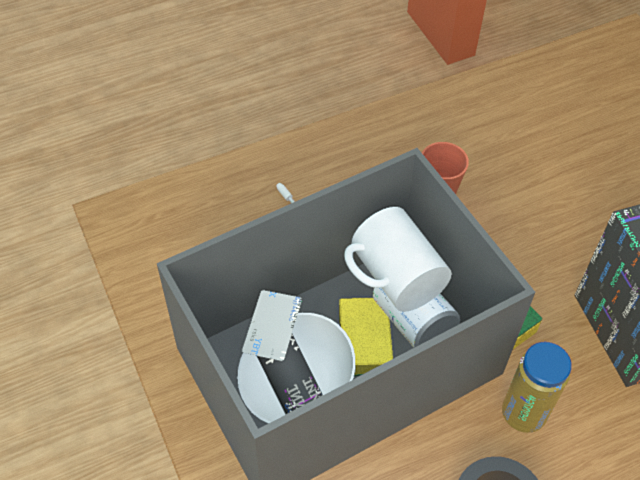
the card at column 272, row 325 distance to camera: 45 inches
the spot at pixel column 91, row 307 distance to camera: 86 inches
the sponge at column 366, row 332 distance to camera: 50 inches
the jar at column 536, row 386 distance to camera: 44 inches
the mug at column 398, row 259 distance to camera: 45 inches
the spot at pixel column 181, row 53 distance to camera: 105 inches
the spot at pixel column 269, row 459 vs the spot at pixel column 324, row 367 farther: the spot at pixel column 324, row 367
